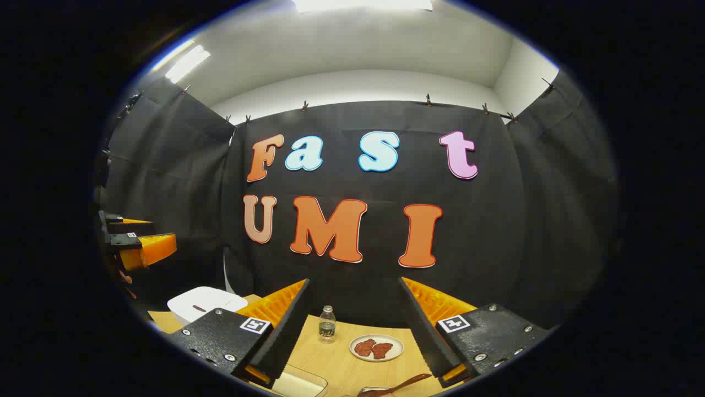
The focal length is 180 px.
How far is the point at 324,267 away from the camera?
752mm

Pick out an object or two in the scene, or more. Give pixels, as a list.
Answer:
- water bottle [326,324]

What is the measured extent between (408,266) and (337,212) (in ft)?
1.344

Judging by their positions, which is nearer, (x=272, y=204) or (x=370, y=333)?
(x=370, y=333)

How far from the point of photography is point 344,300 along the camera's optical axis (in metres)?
0.704

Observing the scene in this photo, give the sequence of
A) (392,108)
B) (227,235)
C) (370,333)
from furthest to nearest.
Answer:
(227,235), (392,108), (370,333)

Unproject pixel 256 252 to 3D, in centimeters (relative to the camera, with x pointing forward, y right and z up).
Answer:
(85.1, -54.8, -32.1)

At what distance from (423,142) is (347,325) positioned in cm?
104.5

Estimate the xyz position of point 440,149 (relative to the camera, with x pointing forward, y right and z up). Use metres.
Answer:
(0.725, 0.407, 0.283)

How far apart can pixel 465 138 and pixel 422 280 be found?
79.4 centimetres

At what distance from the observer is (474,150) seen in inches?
26.98

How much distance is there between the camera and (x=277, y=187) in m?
0.878

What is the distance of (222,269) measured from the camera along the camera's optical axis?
852mm

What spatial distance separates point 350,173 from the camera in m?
0.798

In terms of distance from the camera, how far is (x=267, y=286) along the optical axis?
2.636 feet

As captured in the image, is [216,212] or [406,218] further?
[216,212]

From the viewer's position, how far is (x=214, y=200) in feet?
2.937

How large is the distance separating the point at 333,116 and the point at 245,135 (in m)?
0.698
